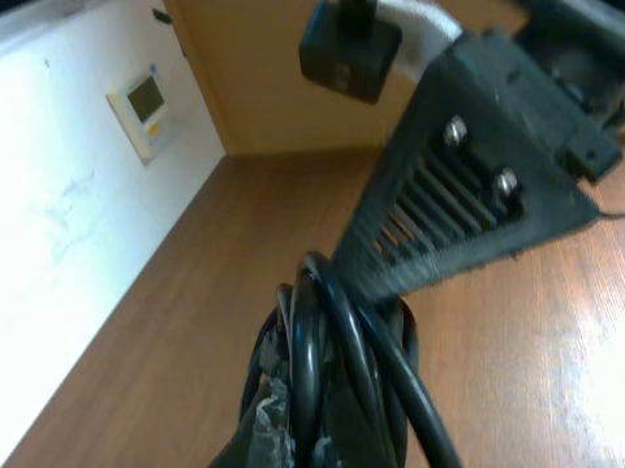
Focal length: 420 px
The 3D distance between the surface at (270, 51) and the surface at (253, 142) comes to 20.8 centimetres.
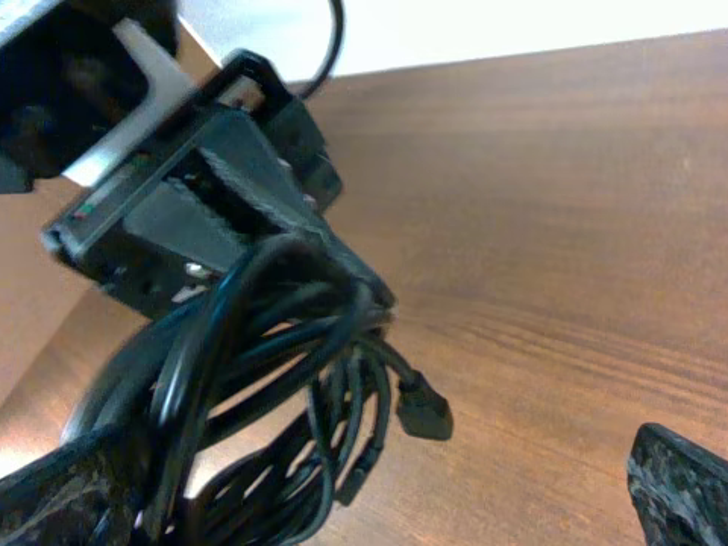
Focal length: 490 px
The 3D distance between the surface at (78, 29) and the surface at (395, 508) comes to 39.8 centimetres.
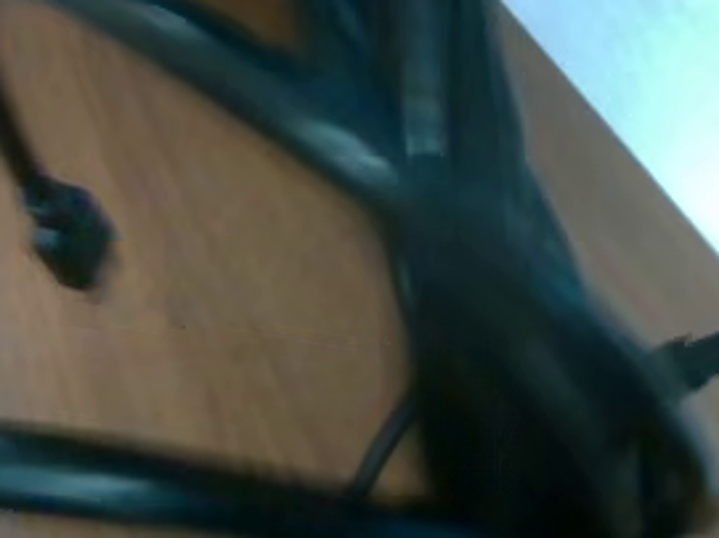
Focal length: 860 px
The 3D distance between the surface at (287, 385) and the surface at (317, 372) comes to 1.9 centimetres.
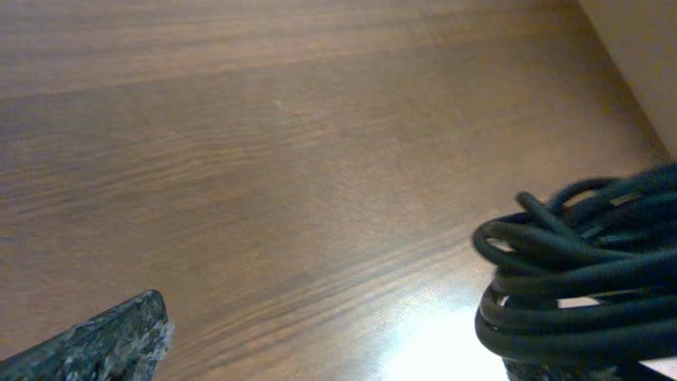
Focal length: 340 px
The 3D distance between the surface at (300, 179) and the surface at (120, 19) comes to 23.6 centimetres.
